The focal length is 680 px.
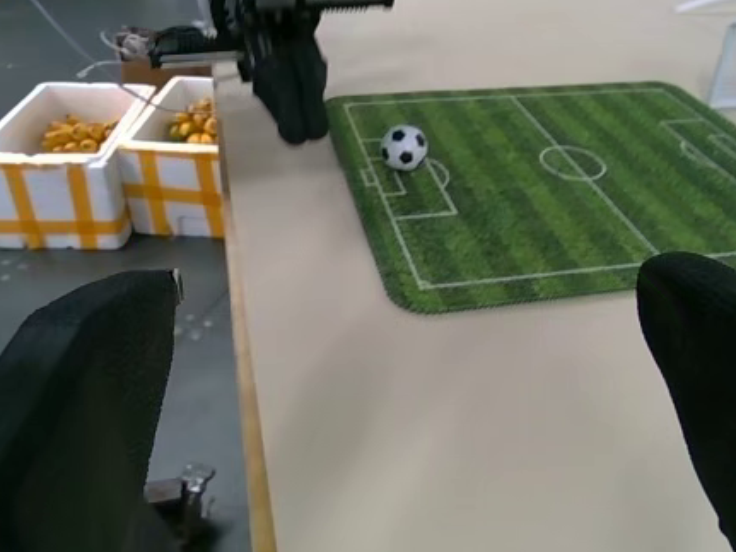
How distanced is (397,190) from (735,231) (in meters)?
0.15

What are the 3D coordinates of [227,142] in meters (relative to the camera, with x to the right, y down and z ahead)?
(-0.074, -0.070, 0.349)

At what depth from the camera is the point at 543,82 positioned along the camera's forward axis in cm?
42.5

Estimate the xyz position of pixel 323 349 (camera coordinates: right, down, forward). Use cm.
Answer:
(-1.5, 2.5, 22.9)

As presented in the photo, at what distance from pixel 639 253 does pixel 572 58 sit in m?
0.24

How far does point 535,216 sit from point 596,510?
14.7cm

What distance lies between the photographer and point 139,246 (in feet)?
4.95

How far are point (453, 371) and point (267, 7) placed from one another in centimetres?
19.1

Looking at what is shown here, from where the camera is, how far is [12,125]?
4.862ft

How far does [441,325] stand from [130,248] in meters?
1.39

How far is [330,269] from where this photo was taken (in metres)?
0.27

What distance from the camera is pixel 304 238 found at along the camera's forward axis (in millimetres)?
282

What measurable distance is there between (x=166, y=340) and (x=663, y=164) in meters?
0.31

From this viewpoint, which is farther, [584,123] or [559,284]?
[584,123]

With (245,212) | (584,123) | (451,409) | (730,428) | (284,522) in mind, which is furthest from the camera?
(584,123)

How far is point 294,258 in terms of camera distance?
0.27 m

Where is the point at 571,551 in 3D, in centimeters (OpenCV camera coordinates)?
(5.1, 6.9, 17.0)

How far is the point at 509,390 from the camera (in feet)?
0.70

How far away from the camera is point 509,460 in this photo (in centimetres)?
19.3

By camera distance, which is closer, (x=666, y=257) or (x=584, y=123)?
(x=666, y=257)

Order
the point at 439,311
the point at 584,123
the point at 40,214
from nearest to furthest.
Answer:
the point at 439,311, the point at 584,123, the point at 40,214

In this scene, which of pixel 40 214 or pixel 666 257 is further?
pixel 40 214

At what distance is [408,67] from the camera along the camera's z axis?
1.453 ft
